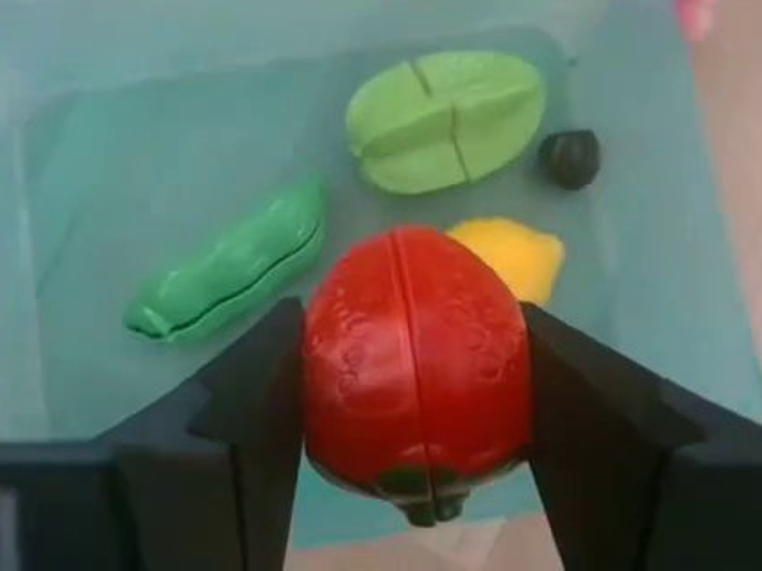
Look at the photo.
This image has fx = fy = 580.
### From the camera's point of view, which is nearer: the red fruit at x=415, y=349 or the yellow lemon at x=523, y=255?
The red fruit.

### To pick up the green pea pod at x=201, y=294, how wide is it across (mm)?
27 mm.

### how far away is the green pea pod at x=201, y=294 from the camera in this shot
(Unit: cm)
20.2 cm.

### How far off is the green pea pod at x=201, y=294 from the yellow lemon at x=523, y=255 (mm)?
112 mm.

